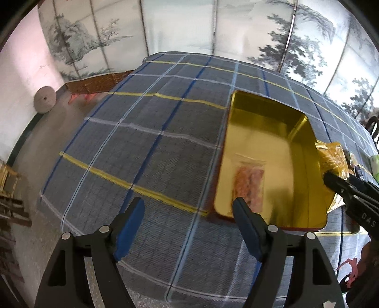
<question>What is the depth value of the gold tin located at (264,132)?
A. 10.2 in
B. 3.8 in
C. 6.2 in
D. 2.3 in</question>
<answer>A</answer>
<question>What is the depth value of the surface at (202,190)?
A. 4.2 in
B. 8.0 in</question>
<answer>B</answer>
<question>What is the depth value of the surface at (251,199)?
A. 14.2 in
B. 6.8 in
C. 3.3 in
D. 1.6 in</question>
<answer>B</answer>
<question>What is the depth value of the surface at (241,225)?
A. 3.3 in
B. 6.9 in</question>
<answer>A</answer>
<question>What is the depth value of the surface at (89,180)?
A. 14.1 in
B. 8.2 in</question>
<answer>B</answer>
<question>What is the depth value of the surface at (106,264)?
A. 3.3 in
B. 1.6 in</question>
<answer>B</answer>
